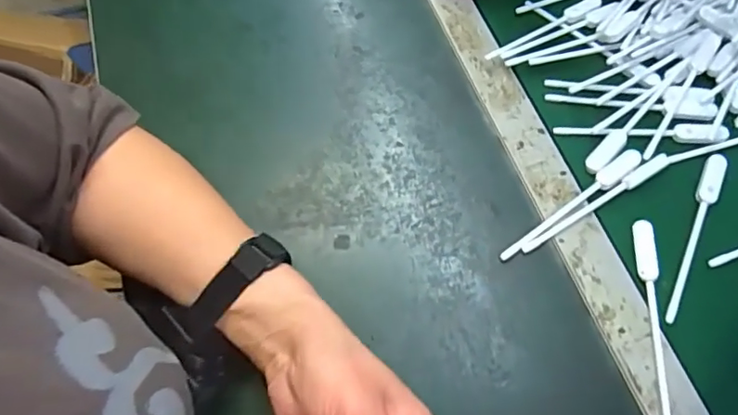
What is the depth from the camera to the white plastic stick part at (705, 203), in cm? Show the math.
Opposite edges: (720, 154), (665, 321)
Physical size across the view ≈ 13.4 cm
Apparent size = sqrt((720 - 665)^2 + (321 - 154)^2) = 176 px
Focal length ≈ 540 px
Depth = focal length * physical size / apparent size = 540 * 13.4 / 176 = 41.1 cm
